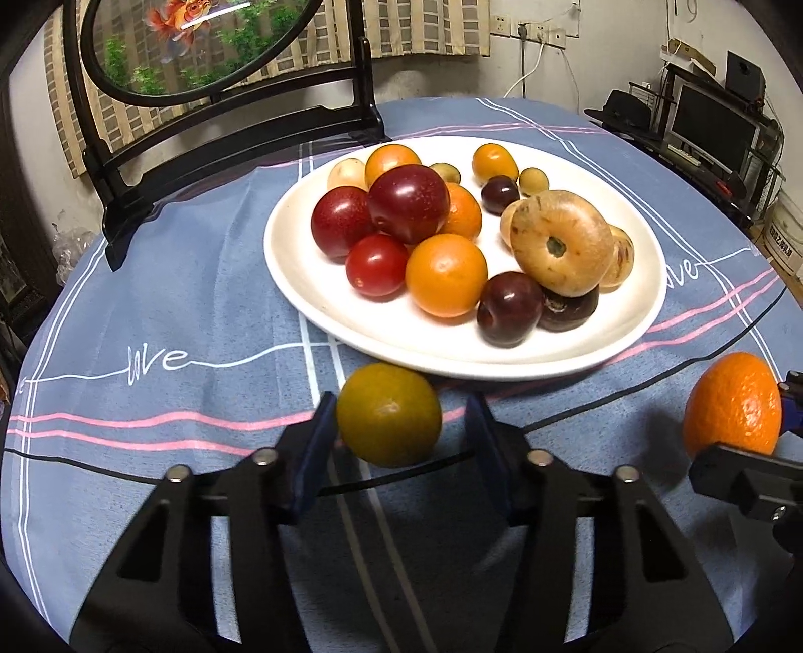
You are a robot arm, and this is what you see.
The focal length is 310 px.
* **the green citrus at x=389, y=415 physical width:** 0.037 m
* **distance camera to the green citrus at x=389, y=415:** 0.095 m
